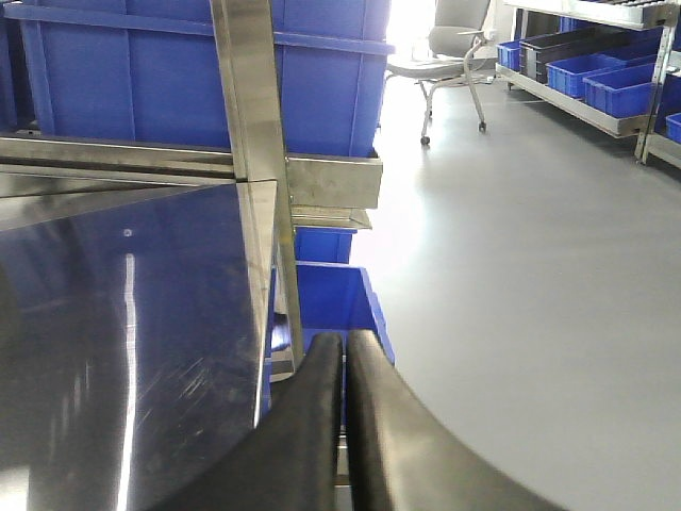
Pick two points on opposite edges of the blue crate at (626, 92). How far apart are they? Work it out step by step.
Actual size ≈ 37.2 cm
Edge pixels: (585, 99), (652, 88)
Size in pixels = √((652 − 585)² + (99 − 88)²) = 68 px
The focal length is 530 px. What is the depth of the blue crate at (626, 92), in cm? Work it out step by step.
Depth = focal length × actual size / size in pixels = 530 × 37.2 / 68 = 289.9 cm
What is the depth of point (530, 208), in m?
2.455
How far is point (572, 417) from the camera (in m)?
1.336
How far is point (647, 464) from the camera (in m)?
1.205
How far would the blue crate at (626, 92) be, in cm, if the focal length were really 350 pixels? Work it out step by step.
Depth = focal length × actual size / size in pixels = 350 × 37.2 / 68 = 191.5 cm
